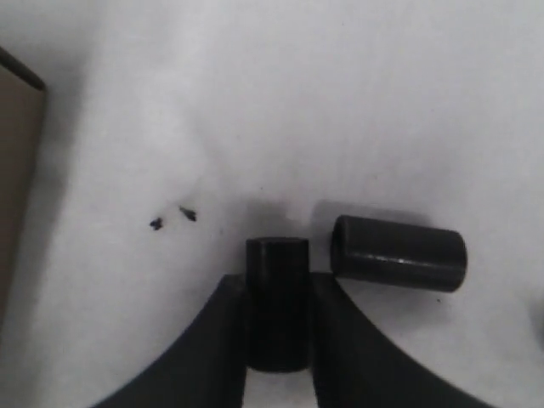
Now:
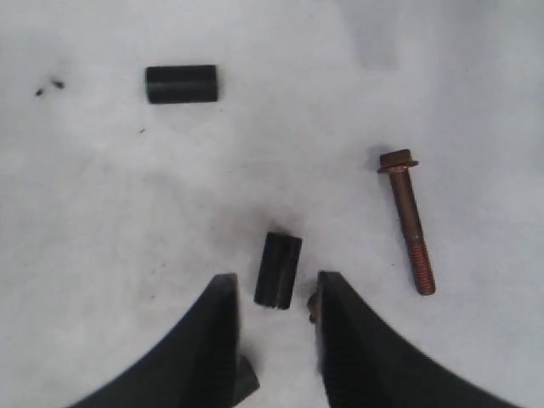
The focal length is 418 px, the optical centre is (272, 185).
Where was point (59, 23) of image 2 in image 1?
[111, 146]
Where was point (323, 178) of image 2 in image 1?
out of view
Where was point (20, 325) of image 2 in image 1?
out of view
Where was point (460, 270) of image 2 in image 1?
out of view
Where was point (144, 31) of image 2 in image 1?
[251, 171]
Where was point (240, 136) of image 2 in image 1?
hidden
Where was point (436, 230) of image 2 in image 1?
out of view
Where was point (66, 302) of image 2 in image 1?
out of view
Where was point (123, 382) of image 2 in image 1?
on the gripper
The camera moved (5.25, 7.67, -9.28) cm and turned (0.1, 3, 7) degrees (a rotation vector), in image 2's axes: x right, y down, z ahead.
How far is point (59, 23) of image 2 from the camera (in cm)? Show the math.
Same point in image 1: (111, 146)
Lens distortion: small
Without the rotation = (111, 146) rotated by (-0.1, -3, -7) degrees = (82, 168)
Parallax in y = 168 - 23 = 145 px
Pixels from centre = 168 - 185 = -17 px
Depth = (focal length * move down - pixels from centre * move ahead) / parallax = (418 * 7.67 - (-17) * (-9.28)) / 145 = (3206.06 - 157.76) / 145 = 3048.3 / 145 = 21.0 cm
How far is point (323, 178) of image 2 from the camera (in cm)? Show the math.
Same point in image 1: out of view, so can't triangulate
Depth ~ 22.5 cm
